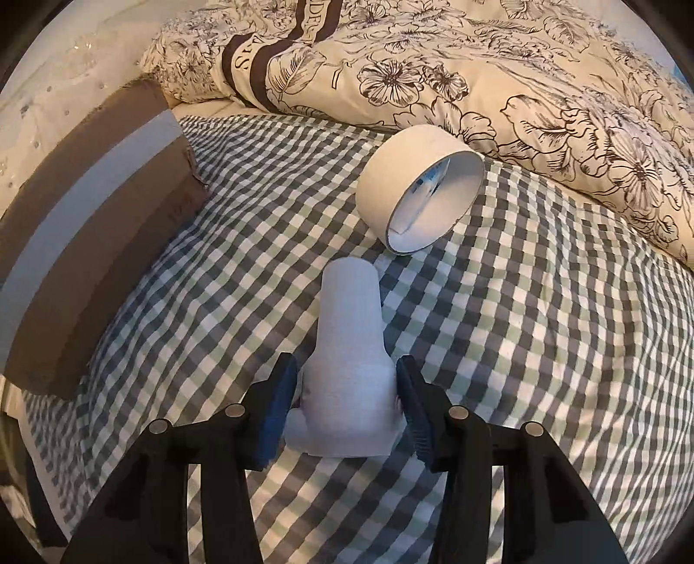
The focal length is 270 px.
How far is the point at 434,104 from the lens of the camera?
0.195 m

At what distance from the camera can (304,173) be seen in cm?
22.2

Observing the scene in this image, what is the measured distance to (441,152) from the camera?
0.357 ft

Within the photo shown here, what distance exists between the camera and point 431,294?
155mm

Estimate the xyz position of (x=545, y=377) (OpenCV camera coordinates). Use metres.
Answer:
(0.112, 0.048, 0.114)

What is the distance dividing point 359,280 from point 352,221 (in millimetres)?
63

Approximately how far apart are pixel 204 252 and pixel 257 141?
171 millimetres

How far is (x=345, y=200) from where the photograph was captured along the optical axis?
19.9cm

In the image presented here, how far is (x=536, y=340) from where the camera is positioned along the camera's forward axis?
0.412ft

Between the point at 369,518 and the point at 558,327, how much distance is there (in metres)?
0.152

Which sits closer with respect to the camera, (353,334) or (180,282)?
(353,334)

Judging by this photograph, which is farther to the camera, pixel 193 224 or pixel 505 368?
pixel 193 224

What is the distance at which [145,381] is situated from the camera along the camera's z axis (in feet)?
0.455

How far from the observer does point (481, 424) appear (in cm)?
6.6

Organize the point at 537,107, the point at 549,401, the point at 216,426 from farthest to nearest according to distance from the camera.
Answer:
the point at 537,107
the point at 549,401
the point at 216,426

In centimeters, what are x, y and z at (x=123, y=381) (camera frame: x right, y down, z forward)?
(-16.5, 6.7, 13.9)

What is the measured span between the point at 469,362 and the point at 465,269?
0.061 m

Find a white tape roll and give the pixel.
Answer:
[418, 191]
